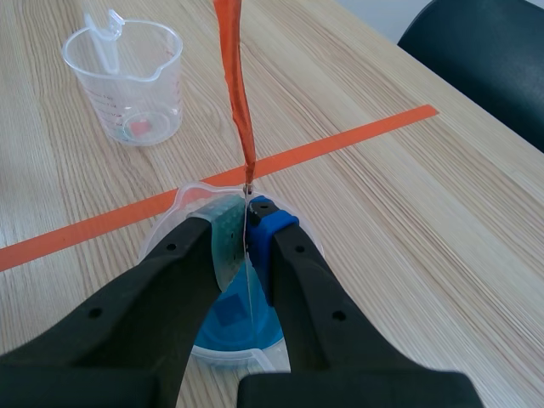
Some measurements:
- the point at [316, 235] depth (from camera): 11.2 inches
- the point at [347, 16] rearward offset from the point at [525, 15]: 3.6 inches
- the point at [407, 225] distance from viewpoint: 11.8 inches
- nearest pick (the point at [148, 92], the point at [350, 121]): the point at [148, 92]
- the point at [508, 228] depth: 12.2 inches
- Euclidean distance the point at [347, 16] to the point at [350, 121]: 10.4 inches
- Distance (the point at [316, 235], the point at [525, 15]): 17.5 inches
